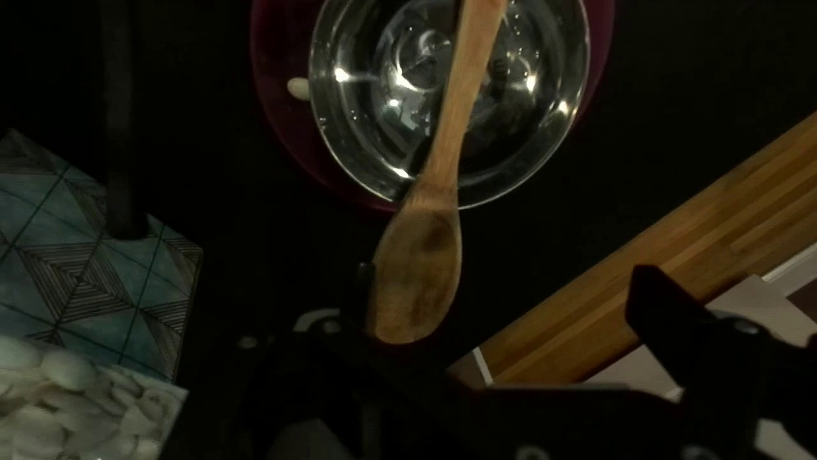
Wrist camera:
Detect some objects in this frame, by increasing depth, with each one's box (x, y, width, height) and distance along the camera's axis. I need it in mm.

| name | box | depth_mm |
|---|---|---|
| white pebble | [0, 334, 41, 35] | 146 |
| white pebble | [12, 406, 53, 52] | 148 |
| white pebble | [42, 392, 59, 23] | 149 |
| white pebble | [41, 349, 56, 42] | 154 |
| blue patterned tile | [0, 303, 53, 34] | 173 |
| blue patterned tile | [0, 250, 56, 73] | 182 |
| blue patterned tile | [58, 329, 61, 36] | 195 |
| blue patterned tile | [0, 191, 36, 52] | 202 |
| blue patterned tile | [60, 308, 76, 42] | 205 |
| blue patterned tile | [16, 210, 80, 37] | 209 |
| blue patterned tile | [123, 314, 41, 55] | 215 |
| blue patterned tile | [0, 173, 59, 33] | 218 |
| dark red plate | [250, 0, 365, 211] | 225 |
| blue patterned tile | [41, 180, 60, 57] | 226 |
| blue patterned tile | [97, 245, 51, 60] | 236 |
| white pebble | [287, 77, 23, 24] | 241 |
| blue patterned tile | [139, 272, 50, 36] | 244 |
| blue patterned tile | [102, 237, 58, 31] | 252 |

